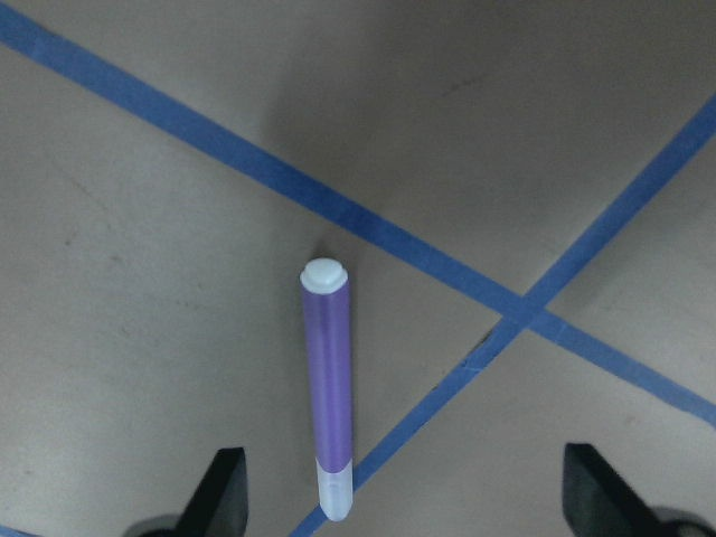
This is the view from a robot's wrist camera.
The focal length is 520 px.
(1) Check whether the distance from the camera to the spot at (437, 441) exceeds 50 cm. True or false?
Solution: false
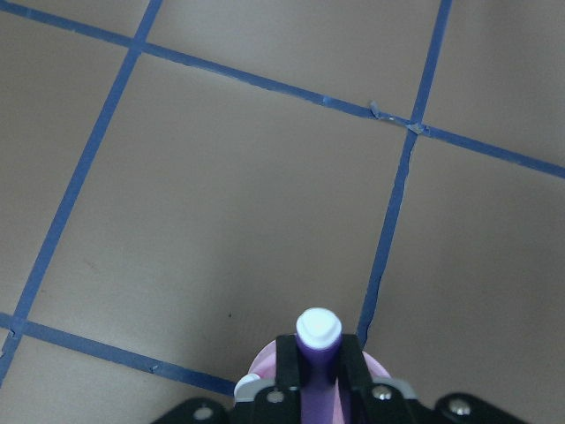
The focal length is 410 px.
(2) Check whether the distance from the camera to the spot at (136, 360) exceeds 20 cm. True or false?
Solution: true
